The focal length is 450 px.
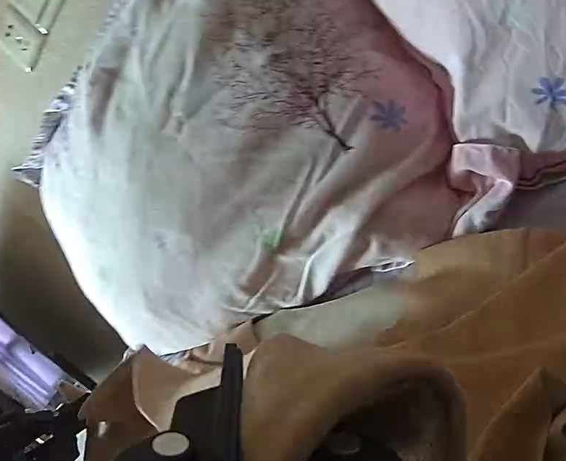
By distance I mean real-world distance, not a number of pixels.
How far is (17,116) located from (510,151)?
693mm

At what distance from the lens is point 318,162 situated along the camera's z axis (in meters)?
0.33

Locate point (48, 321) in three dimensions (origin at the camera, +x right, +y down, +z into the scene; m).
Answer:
(-0.575, 0.220, 0.979)

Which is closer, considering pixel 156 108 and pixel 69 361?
pixel 156 108

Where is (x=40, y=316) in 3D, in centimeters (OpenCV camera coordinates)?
(-59.6, 20.7, 97.3)

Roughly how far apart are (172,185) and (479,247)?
247 millimetres

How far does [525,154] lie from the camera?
26.1 centimetres

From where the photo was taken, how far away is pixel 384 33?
30.1cm

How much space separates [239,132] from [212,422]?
0.876ft

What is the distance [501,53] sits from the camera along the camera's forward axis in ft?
0.71

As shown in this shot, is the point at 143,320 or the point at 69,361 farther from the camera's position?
the point at 69,361

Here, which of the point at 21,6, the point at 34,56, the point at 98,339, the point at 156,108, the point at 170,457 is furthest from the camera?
the point at 98,339

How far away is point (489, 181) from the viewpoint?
286 mm

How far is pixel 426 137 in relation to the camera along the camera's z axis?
1.020 feet

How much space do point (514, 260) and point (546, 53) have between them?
0.12 m

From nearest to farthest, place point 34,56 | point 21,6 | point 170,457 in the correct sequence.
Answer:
1. point 170,457
2. point 21,6
3. point 34,56

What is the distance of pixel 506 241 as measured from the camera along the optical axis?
0.25 metres

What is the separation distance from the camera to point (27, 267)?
902mm

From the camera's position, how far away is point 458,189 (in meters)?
0.32

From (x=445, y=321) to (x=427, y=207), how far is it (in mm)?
93

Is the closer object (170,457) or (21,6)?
(170,457)

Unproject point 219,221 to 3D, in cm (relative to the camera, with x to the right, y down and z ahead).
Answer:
(-5.3, -0.8, 37.2)

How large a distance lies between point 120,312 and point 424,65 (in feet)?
1.44
